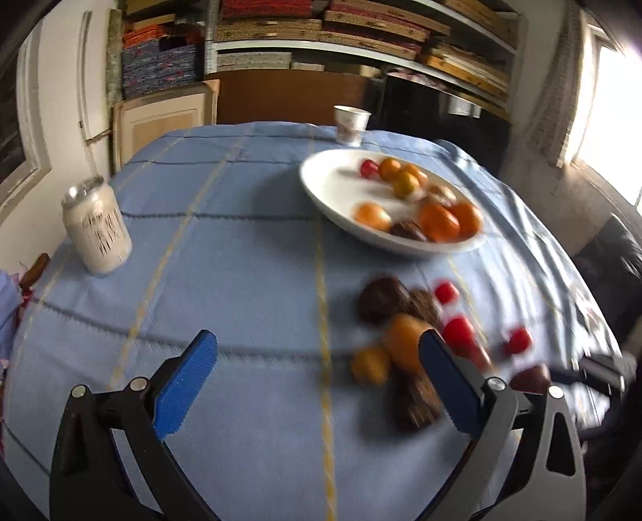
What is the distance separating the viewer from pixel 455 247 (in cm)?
22.2

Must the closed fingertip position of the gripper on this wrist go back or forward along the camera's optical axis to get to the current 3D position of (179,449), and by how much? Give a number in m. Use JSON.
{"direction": "back", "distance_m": 0.026}

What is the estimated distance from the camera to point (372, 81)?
1.03m

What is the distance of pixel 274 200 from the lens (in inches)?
12.10

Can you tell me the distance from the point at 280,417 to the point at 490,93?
1.90m

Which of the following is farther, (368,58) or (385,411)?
(368,58)

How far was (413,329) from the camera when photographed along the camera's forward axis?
152 mm

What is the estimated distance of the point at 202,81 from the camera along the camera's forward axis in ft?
3.00

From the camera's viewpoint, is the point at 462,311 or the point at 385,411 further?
the point at 462,311

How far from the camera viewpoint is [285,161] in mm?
402

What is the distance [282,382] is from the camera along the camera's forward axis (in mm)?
154

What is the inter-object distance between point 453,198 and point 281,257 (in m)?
0.26

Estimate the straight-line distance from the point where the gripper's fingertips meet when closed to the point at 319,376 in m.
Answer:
0.05

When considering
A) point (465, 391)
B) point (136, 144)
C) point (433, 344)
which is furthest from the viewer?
point (136, 144)

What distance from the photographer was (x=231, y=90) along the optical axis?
3.263 feet

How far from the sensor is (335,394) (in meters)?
0.15

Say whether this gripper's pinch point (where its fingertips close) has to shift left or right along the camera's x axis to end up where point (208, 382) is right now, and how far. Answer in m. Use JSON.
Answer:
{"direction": "left", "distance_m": 0.075}

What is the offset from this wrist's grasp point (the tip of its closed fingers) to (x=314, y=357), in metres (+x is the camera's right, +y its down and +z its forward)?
(-0.002, 0.033, 0.040)

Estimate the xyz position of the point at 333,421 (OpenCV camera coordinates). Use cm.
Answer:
(1.0, 10.2, 13.7)

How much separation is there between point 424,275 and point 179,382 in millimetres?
238

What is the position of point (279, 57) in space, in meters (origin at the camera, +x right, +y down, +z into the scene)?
(-0.204, -1.093, 0.955)

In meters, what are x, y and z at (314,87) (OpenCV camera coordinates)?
(-0.017, -0.919, 1.045)

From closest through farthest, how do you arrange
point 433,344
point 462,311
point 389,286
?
point 433,344 → point 389,286 → point 462,311

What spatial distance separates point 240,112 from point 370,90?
0.70 meters

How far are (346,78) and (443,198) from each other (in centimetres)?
115.6

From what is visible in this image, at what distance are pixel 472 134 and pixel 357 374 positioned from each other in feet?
5.30

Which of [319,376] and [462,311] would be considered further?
[462,311]
